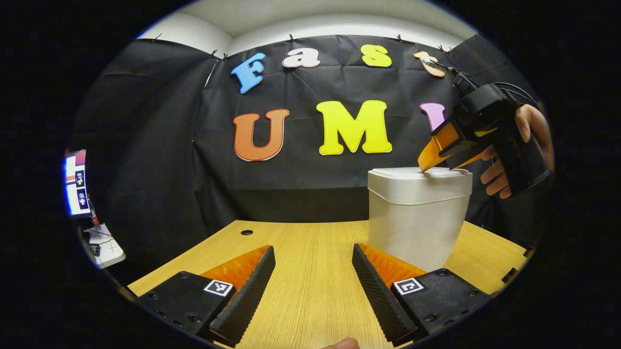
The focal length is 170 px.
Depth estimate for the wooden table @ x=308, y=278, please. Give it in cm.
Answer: It's roughly 32.0 cm from the lens.
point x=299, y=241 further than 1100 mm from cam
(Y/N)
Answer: N
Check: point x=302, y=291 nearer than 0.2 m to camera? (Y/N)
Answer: N
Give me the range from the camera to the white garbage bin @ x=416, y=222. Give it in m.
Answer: 0.234 m from the camera.
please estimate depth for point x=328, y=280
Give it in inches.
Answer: About 12.1 in.
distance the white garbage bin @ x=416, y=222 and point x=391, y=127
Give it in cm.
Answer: Just about 64.7 cm.
